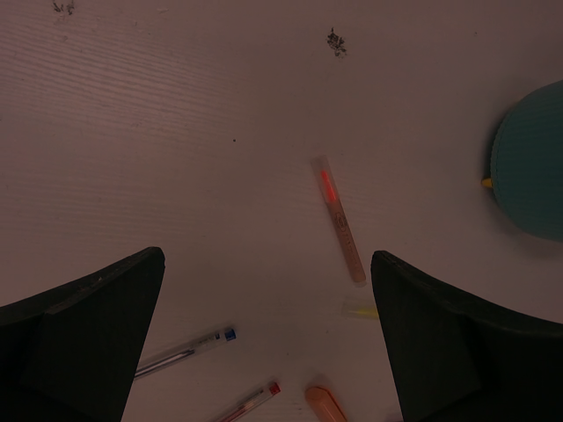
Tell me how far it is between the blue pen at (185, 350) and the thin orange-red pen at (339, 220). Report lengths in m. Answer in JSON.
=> {"answer_m": 0.163}
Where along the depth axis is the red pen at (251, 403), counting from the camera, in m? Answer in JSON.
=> {"answer_m": 0.288}
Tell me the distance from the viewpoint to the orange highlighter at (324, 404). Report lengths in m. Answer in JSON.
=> {"answer_m": 0.291}
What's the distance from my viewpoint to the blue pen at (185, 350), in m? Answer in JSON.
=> {"answer_m": 0.270}
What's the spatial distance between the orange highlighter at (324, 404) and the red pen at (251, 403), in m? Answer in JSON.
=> {"answer_m": 0.062}
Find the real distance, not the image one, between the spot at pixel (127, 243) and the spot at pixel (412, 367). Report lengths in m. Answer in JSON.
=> {"answer_m": 0.214}
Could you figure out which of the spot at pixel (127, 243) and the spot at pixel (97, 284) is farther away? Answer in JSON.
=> {"answer": "spot at pixel (127, 243)"}
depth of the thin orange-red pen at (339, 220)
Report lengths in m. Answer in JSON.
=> {"answer_m": 0.289}
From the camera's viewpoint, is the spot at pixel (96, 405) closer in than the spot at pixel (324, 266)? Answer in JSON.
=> {"answer": true}
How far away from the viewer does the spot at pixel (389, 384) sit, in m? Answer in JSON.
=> {"answer_m": 0.322}
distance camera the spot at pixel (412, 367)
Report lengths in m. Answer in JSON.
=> {"answer_m": 0.104}
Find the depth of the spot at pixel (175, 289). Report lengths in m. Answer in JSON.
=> {"answer_m": 0.264}
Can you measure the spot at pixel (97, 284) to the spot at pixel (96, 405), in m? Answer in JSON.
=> {"answer_m": 0.034}
